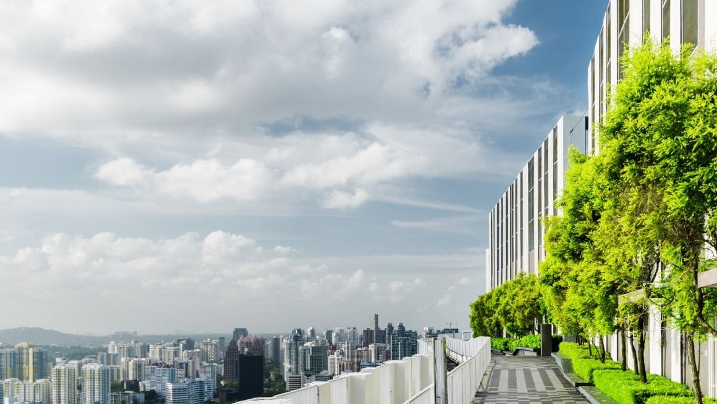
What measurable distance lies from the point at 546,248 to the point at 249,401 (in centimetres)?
2664

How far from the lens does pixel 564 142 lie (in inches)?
2098

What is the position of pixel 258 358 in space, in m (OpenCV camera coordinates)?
(-2.71, 4.30, 23.16)

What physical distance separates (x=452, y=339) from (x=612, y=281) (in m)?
29.4

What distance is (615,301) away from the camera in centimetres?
2204

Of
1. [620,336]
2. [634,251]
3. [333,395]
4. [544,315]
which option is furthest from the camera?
[544,315]

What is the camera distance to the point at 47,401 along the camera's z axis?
62.0 ft

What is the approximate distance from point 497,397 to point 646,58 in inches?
591

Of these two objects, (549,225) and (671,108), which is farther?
(549,225)

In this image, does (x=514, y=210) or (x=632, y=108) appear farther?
(x=514, y=210)

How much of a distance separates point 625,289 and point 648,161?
28.0ft

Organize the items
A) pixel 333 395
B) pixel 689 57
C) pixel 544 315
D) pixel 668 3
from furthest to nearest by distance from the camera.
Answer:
pixel 544 315
pixel 668 3
pixel 689 57
pixel 333 395

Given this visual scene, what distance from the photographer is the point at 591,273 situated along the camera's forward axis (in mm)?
21521

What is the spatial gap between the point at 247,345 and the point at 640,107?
21619 mm

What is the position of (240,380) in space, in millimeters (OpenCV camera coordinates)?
(-2917, 4473, 21138)

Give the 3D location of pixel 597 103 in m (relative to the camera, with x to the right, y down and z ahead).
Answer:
(10.96, -4.52, 37.45)

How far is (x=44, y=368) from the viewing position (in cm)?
2350

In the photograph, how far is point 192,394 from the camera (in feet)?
65.9

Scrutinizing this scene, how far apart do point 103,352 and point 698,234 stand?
24.2 metres

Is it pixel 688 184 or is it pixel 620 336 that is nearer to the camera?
pixel 688 184

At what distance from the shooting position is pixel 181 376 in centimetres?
2471

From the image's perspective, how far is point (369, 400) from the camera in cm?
1260

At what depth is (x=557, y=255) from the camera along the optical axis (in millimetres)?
29786
